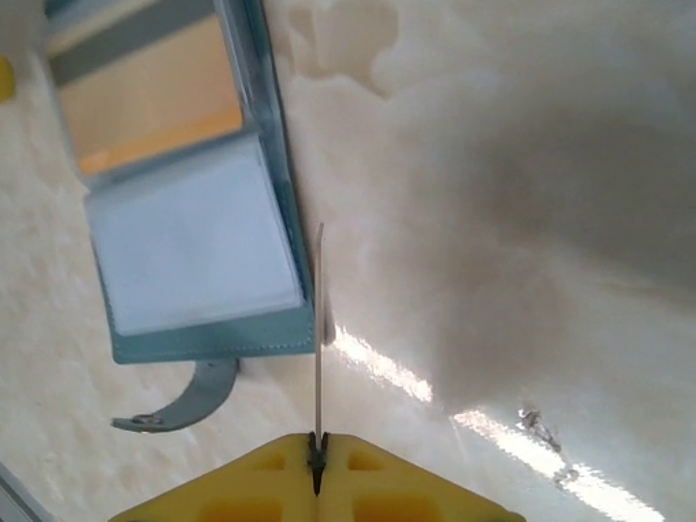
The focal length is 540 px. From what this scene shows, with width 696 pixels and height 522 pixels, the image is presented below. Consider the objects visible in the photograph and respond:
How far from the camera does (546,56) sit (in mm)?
140

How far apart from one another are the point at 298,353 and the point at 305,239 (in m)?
0.039

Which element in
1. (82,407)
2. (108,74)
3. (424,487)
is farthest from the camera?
(82,407)

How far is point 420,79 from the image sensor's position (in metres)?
0.156

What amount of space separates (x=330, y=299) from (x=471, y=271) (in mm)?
49

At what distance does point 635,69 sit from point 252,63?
10.8cm

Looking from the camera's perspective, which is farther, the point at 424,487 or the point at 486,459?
the point at 486,459

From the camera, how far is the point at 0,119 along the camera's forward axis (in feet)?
0.852

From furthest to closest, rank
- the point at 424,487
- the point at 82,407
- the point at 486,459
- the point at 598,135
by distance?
the point at 82,407 → the point at 486,459 → the point at 598,135 → the point at 424,487

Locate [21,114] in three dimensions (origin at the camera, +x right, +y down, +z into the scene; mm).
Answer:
(-159, -72, 251)

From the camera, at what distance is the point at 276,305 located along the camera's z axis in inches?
7.11

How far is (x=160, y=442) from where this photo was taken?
234mm

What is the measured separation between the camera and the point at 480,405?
161mm

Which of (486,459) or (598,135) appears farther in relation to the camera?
(486,459)

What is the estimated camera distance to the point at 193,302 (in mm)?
198

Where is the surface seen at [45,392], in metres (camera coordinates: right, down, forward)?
(-0.160, 0.070, 0.273)

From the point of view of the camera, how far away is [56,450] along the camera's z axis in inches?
10.86

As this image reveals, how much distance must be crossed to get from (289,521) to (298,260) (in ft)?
0.386

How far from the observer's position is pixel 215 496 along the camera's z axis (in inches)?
2.72

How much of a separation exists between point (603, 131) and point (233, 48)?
0.108 meters

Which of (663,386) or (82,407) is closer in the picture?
(663,386)

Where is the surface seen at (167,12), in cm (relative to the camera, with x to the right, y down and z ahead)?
(-6.0, -8.2, 17.4)

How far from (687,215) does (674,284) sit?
1.7 centimetres
